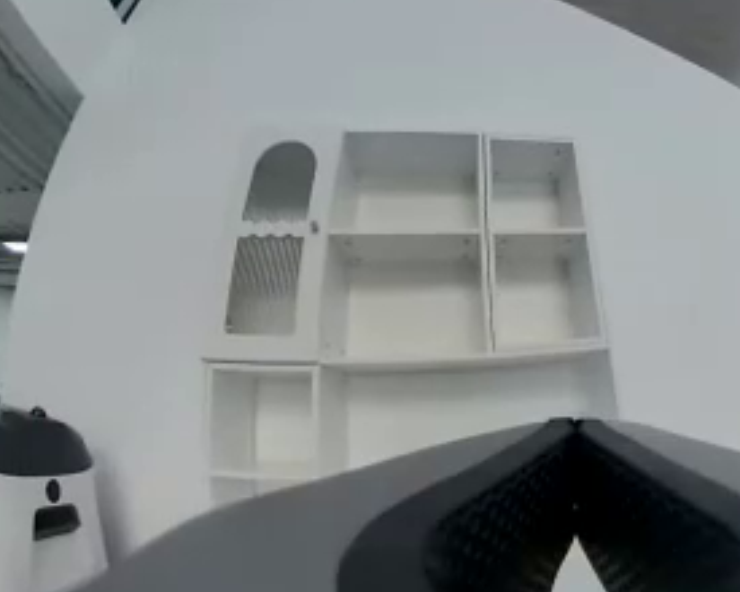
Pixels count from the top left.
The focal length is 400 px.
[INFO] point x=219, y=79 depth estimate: 62 inches.
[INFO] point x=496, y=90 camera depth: 54 inches.
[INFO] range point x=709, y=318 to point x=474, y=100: 46 inches.
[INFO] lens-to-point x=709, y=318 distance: 40 inches.
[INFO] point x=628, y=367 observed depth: 41 inches.
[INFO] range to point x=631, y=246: 44 inches.
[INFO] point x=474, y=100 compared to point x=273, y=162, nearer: Point x=273, y=162.
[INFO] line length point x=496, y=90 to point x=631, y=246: 31 inches.
